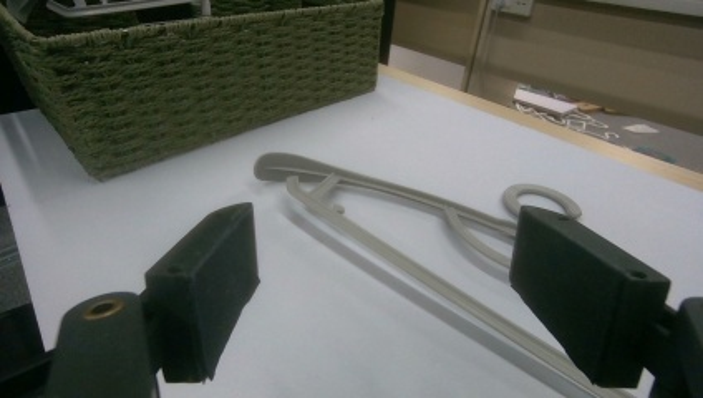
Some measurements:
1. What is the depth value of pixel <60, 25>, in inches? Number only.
18.7
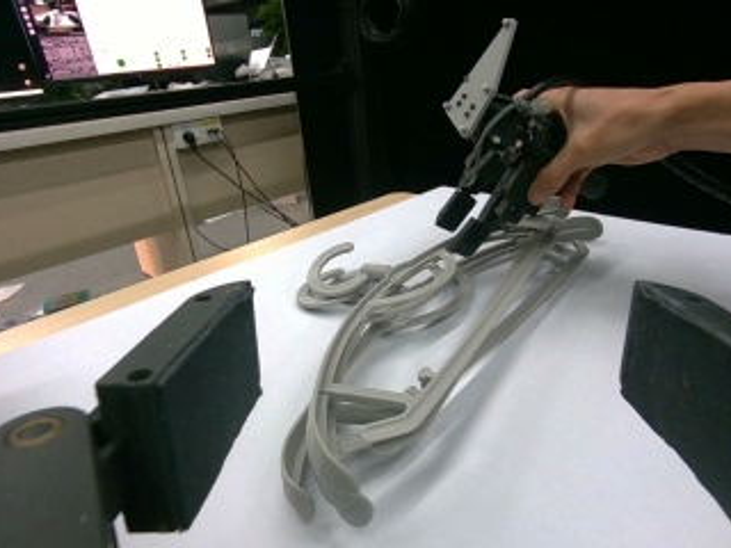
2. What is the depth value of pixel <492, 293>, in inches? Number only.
16.7
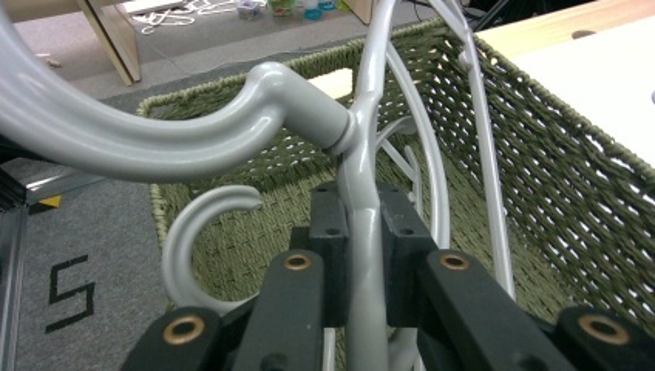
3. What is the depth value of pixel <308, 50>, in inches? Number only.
63.7
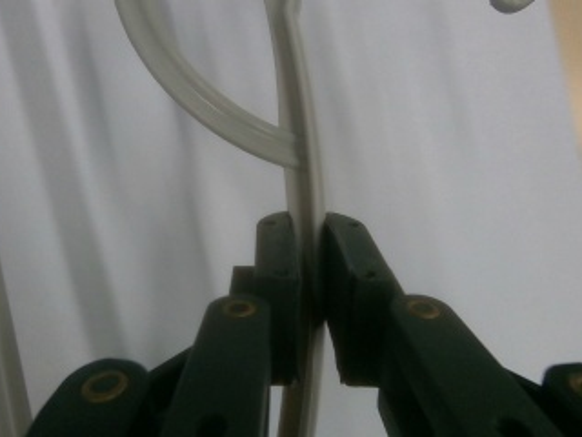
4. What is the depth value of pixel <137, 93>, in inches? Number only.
6.2
